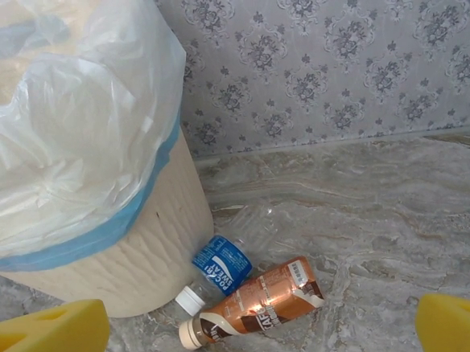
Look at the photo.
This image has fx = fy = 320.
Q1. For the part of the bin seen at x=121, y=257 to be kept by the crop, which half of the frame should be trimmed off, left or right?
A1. Right

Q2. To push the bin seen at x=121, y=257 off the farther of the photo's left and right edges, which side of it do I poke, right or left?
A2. Left

